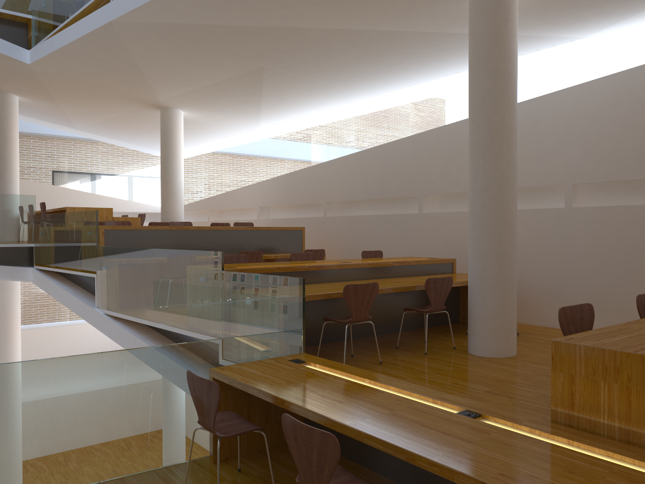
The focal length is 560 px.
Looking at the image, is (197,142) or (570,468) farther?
(197,142)

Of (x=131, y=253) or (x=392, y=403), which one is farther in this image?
(x=131, y=253)

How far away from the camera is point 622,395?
2337 millimetres

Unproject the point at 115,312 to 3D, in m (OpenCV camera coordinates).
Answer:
(-2.43, 0.83, 6.55)

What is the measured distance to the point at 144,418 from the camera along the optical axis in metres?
3.44

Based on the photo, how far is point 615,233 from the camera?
5896 millimetres

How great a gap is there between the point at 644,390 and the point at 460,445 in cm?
78

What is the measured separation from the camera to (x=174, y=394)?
3.55m

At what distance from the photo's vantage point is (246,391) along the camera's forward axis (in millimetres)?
3228

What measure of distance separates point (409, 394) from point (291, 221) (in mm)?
7638

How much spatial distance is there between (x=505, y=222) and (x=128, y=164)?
1175 centimetres

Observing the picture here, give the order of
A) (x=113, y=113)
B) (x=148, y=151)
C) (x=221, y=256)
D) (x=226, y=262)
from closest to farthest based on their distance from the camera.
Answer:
(x=221, y=256)
(x=226, y=262)
(x=113, y=113)
(x=148, y=151)

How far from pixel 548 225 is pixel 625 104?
1507 mm

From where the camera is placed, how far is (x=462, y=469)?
2054 millimetres

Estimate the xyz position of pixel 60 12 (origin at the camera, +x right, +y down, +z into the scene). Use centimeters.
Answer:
(-367, -321, 782)

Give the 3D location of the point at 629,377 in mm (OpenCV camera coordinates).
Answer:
(1273, 560, 2315)

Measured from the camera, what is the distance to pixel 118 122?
12.2m

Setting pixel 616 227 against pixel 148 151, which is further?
pixel 148 151

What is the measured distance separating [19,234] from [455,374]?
7302 mm

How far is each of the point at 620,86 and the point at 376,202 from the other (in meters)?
4.03

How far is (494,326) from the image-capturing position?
4918mm

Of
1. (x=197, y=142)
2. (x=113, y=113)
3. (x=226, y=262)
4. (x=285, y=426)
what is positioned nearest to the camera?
(x=285, y=426)

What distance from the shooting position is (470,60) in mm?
5051
